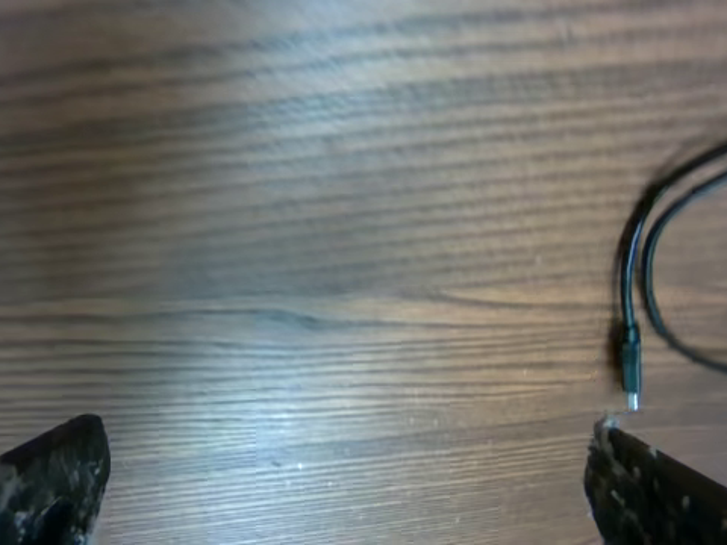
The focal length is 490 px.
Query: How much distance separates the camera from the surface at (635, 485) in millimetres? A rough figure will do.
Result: 80
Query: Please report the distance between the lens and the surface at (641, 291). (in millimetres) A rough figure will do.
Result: 235
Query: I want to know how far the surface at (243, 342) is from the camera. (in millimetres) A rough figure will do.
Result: 193
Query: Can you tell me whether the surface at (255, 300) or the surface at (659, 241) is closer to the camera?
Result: surface at (255, 300)
